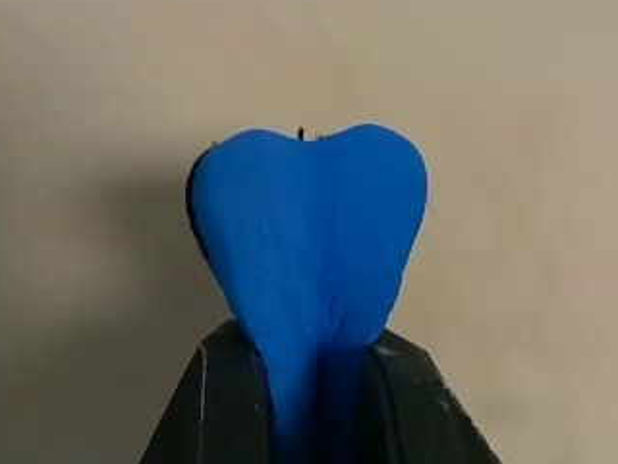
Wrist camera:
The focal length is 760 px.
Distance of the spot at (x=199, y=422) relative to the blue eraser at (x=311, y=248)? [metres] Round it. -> 0.03 metres
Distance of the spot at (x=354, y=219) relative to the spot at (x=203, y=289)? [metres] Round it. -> 0.05 metres
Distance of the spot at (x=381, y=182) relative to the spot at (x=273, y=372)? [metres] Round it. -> 0.03 metres
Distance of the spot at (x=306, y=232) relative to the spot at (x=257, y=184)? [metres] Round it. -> 0.01 metres
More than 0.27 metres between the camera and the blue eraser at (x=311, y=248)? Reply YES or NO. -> NO
